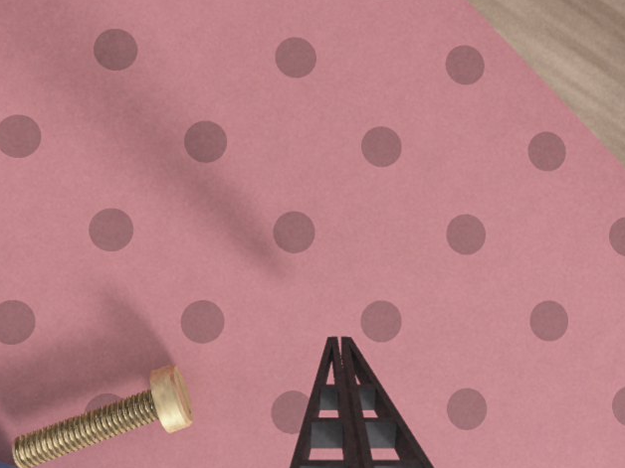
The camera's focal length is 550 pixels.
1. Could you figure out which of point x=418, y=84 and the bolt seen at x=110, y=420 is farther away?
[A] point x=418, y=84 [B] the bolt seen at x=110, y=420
A
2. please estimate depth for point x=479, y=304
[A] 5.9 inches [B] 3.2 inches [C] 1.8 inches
A
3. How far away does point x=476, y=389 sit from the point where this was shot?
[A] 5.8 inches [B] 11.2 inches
A
